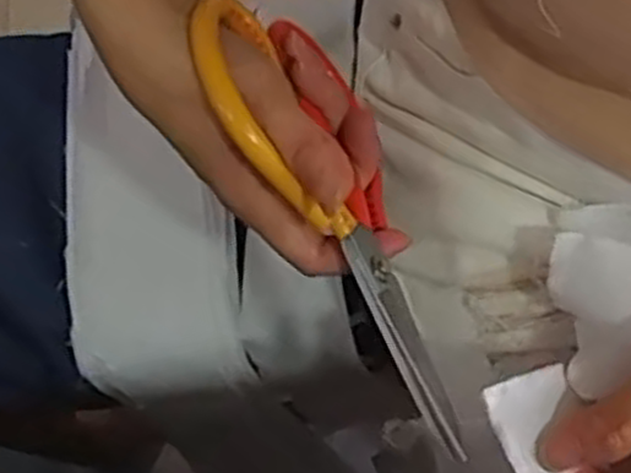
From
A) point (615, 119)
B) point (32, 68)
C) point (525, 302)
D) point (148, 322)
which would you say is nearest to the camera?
point (615, 119)

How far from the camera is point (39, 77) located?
59.5 cm

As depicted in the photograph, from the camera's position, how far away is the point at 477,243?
0.377 metres

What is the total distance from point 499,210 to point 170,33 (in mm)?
151

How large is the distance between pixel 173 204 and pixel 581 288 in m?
0.288

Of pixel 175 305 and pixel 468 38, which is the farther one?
pixel 175 305

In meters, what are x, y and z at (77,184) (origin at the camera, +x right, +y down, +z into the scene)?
(-0.144, -0.032, 0.556)

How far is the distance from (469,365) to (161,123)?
0.163 m

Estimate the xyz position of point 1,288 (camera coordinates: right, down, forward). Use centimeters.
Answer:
(-18.9, 3.1, 55.9)

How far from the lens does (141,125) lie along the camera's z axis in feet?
1.845

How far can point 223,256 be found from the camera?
0.538 meters

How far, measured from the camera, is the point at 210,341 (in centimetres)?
52.7

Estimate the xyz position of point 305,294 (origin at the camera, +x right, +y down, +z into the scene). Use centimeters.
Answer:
(-0.5, 3.4, 51.7)

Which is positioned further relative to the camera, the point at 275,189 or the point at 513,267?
the point at 513,267

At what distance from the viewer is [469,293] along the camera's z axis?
0.378m

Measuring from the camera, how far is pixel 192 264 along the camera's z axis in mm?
538

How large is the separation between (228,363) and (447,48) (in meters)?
0.255

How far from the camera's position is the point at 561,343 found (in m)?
0.358

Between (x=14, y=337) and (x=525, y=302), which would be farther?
(x=14, y=337)

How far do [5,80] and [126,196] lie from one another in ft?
0.418

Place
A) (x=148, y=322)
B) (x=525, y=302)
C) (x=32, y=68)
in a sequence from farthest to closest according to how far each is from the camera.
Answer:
(x=32, y=68) > (x=148, y=322) > (x=525, y=302)

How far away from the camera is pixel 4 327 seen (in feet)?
1.816

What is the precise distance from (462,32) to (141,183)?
267 mm
